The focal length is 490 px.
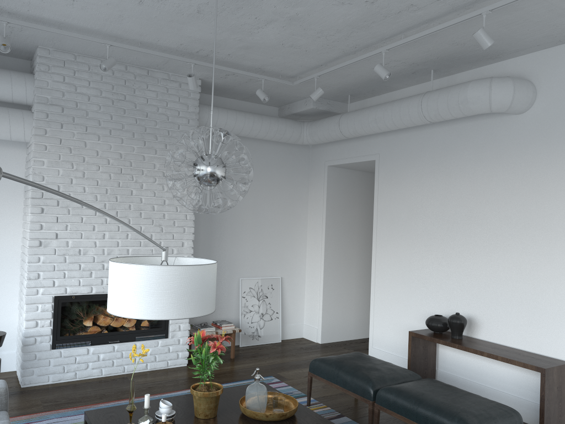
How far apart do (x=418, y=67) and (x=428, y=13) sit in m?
1.26

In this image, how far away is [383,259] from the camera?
5747 mm

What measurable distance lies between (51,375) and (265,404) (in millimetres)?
2663

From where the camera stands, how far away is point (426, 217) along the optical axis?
5.24 meters

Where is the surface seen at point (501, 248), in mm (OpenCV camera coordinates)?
(2010, 336, 4485)

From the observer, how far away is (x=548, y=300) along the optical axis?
411cm

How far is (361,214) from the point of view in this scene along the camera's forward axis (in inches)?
279

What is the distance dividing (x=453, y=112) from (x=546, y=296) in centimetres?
180

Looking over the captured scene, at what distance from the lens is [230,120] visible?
585cm

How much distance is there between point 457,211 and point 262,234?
269cm

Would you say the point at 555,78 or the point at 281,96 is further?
the point at 281,96

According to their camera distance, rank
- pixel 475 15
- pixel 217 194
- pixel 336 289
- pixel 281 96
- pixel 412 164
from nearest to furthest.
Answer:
pixel 217 194 → pixel 475 15 → pixel 412 164 → pixel 281 96 → pixel 336 289

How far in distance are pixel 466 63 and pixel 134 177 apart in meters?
3.50

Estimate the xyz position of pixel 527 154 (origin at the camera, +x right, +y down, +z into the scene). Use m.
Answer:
(2.16, -0.51, 4.32)

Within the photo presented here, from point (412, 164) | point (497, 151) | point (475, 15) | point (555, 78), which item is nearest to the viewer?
point (475, 15)

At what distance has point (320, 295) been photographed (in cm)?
675

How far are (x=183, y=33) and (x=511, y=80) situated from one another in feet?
9.34

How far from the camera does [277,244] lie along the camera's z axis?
6.79 metres

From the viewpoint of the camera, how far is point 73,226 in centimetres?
480

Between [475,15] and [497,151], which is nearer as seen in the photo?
[475,15]

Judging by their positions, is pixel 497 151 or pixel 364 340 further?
pixel 364 340

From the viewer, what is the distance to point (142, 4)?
3648 mm

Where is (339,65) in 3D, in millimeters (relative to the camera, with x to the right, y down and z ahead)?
(542, -1403, 4687)
